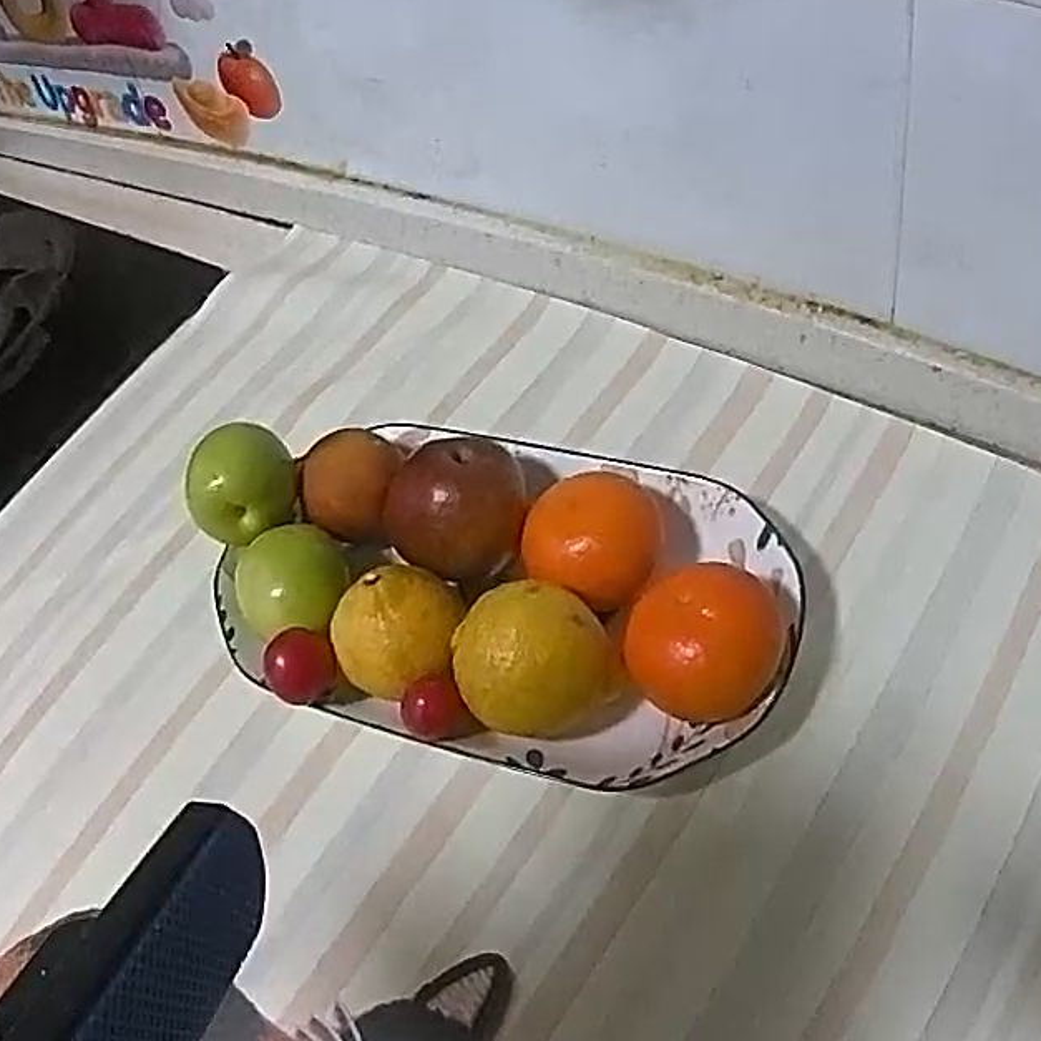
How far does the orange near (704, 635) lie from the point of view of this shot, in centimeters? I'd estimate 37.1 centimeters.
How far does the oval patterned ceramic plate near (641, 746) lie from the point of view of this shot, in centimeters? I'd estimate 39.5 centimeters.
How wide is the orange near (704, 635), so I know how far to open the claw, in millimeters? About 59 millimeters.
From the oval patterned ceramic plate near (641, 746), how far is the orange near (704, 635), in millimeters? Roughly 57 millimeters.
